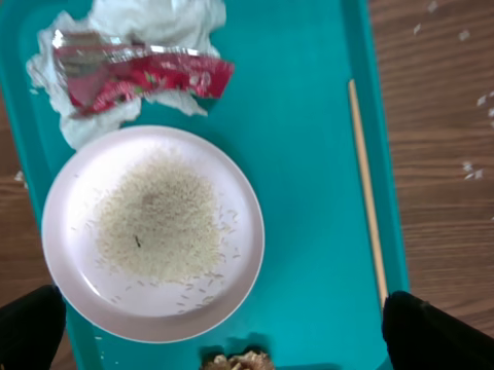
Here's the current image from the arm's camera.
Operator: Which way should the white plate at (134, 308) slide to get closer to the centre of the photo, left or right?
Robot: Right
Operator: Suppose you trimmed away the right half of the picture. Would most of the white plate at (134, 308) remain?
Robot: Yes
